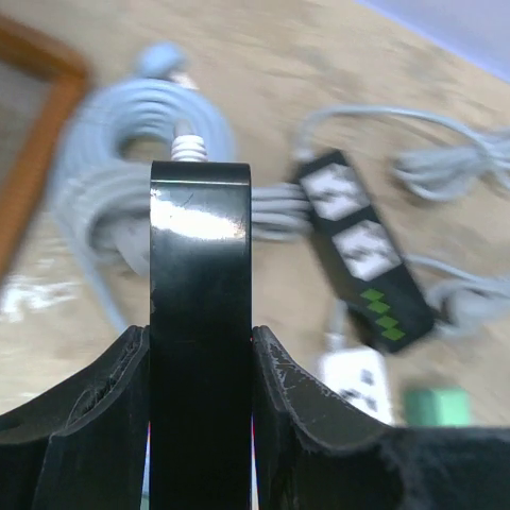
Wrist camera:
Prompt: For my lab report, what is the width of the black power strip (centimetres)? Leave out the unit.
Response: 5.6

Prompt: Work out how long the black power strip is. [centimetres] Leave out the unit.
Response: 15.2

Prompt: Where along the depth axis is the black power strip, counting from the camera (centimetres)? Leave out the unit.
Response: 33.6

